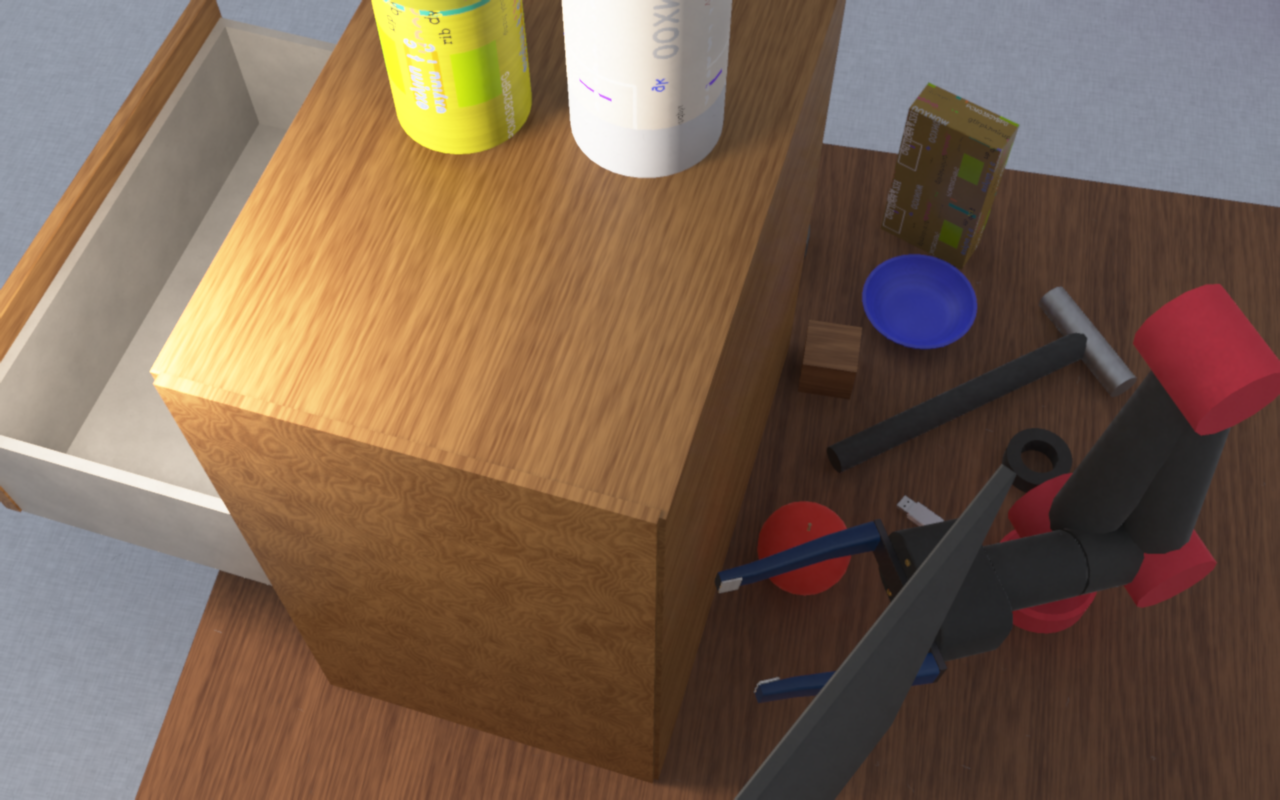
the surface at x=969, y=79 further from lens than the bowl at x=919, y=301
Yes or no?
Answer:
Yes
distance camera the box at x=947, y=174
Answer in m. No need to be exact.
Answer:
I'd estimate 1.2 meters.
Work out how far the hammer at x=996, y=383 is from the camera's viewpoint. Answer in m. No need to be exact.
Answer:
Estimated at 1.2 meters.
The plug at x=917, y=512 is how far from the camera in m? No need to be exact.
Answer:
It's about 1.2 meters away.
